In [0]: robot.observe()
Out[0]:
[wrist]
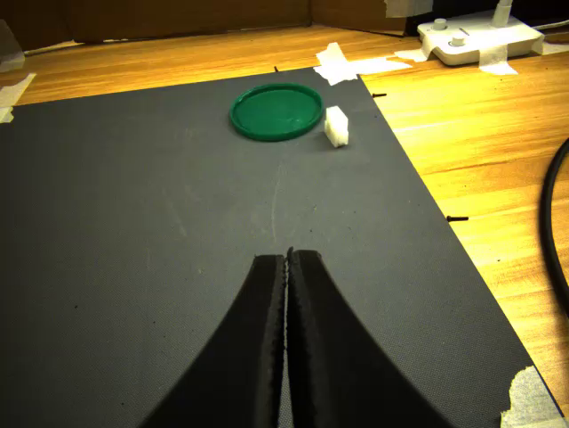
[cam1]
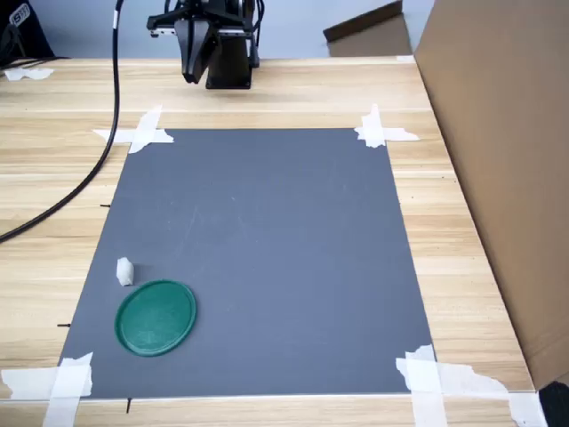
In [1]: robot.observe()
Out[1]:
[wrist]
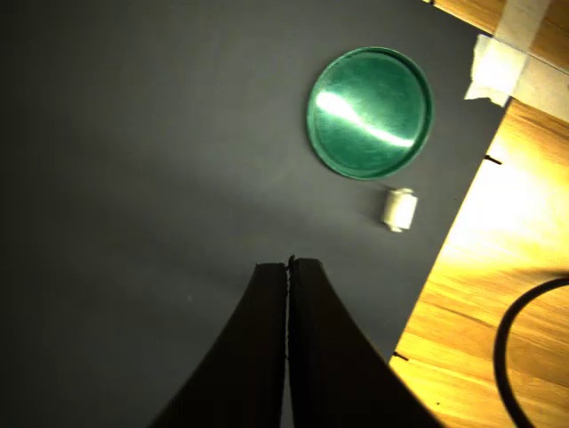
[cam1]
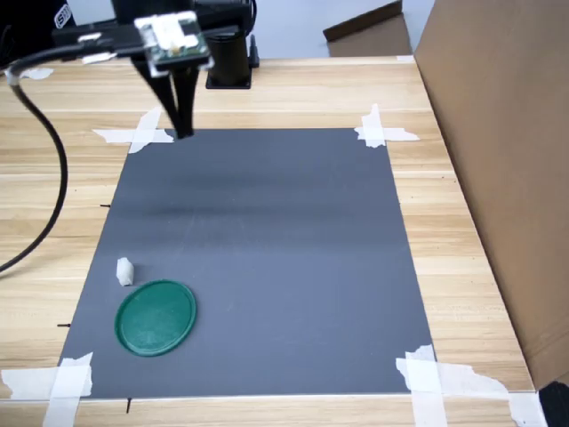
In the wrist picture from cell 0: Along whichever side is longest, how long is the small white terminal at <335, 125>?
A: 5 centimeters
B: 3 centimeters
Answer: B: 3 centimeters
